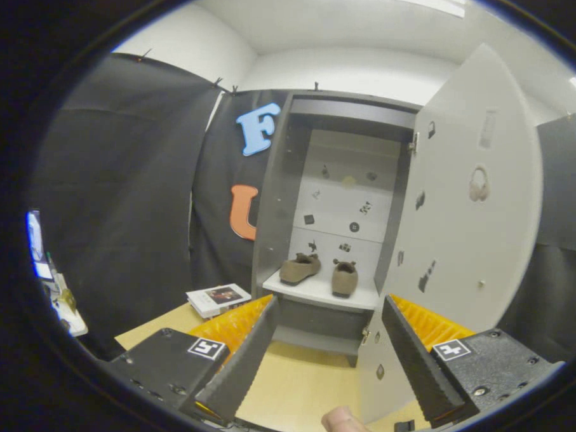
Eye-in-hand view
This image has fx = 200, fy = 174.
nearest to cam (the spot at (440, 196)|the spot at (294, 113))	the spot at (440, 196)
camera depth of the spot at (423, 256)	11.1 inches
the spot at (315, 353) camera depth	23.7 inches
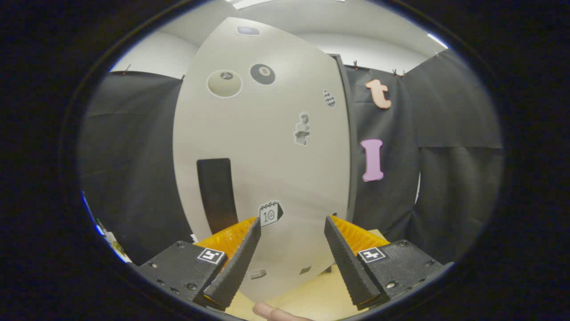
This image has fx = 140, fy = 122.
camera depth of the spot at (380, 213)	31.1 inches
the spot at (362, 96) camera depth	30.1 inches
